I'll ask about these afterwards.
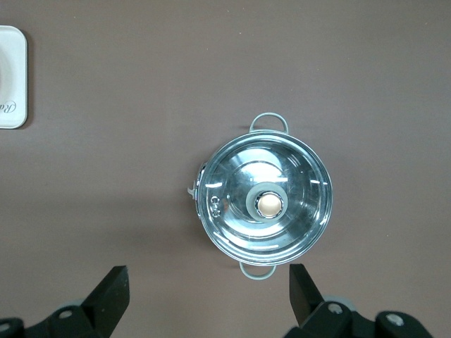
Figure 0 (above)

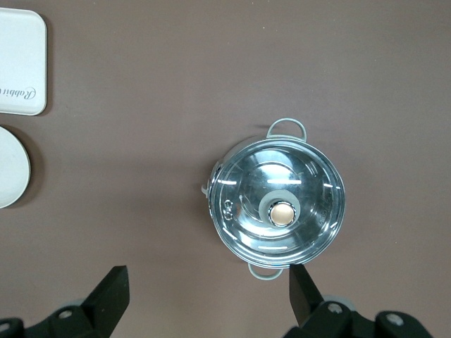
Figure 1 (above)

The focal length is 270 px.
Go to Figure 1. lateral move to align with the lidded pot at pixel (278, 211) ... Right: 0.10 m
